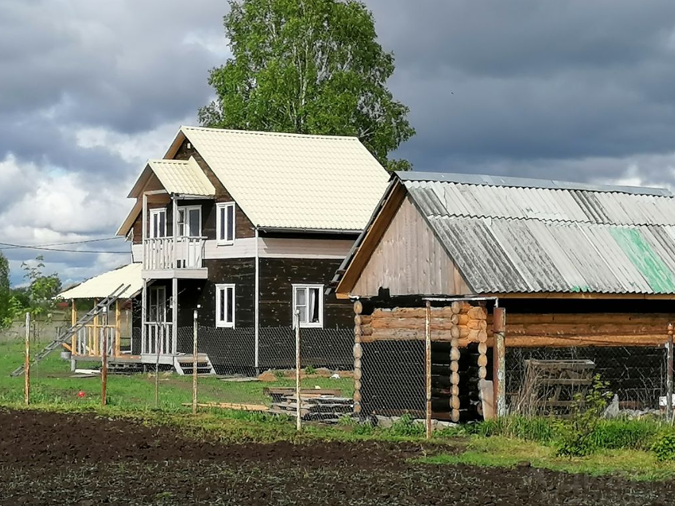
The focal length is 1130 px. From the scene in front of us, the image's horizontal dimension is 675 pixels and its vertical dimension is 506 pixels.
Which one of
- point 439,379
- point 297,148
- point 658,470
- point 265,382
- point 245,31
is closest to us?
point 658,470

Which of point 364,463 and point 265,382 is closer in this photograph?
point 364,463

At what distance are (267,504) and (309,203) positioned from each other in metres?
27.0

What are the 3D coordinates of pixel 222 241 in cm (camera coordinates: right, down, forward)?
(-391, -41, 3854)

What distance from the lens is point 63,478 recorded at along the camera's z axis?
14.2m

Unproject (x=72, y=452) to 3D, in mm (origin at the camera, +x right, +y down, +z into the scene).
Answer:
(-3950, 2980, 16895)

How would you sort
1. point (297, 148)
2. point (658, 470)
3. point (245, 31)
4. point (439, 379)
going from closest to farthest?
point (658, 470) < point (439, 379) < point (297, 148) < point (245, 31)

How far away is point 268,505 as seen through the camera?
12.0 m

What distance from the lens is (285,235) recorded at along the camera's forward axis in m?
37.5

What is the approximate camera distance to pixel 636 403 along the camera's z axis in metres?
21.6

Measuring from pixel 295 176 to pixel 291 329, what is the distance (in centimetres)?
573

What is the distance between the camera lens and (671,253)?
23.6 metres

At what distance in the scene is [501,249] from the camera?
21310mm

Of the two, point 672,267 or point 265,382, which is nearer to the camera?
point 672,267

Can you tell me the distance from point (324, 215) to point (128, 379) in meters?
8.55

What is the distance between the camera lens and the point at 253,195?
38.0 metres

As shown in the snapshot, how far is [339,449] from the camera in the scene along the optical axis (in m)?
17.4

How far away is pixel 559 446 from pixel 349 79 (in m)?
35.3

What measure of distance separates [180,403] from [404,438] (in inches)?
295

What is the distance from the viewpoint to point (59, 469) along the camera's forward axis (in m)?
15.2

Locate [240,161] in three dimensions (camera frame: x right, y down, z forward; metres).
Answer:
(-3.40, -3.22, 39.77)

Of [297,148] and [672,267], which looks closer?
[672,267]

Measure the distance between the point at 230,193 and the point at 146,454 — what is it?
21.5 meters
